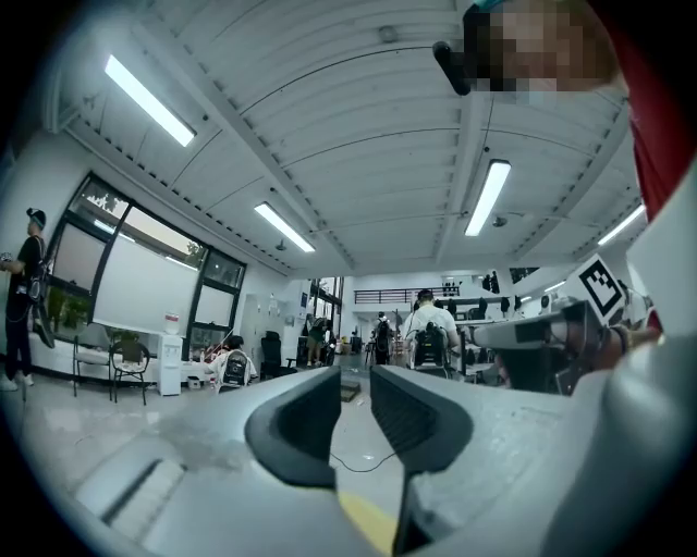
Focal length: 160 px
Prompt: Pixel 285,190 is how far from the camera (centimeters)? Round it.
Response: 163 cm

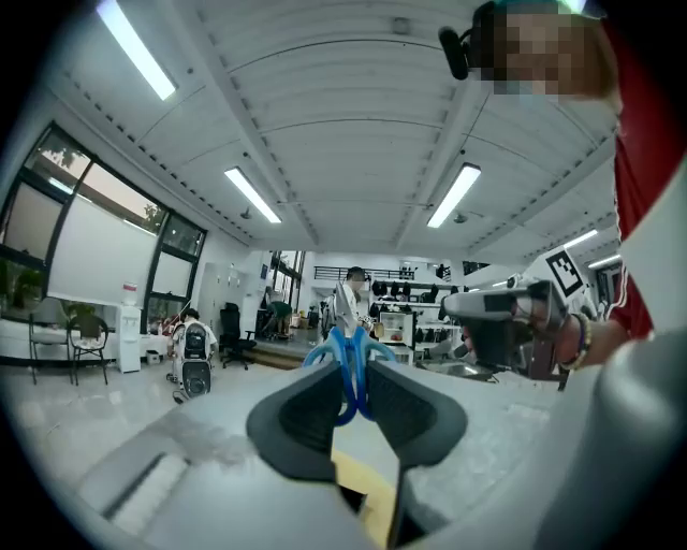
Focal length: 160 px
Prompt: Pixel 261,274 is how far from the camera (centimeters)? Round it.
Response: 449 cm

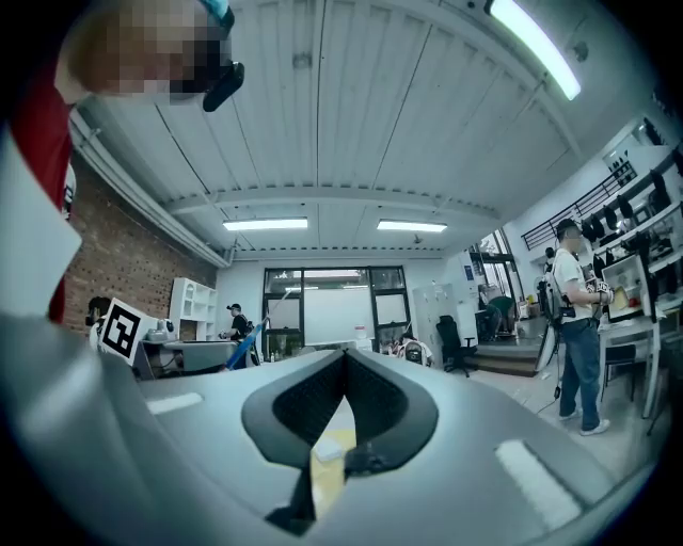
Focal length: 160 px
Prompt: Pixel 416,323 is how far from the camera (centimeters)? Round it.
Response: 337 cm

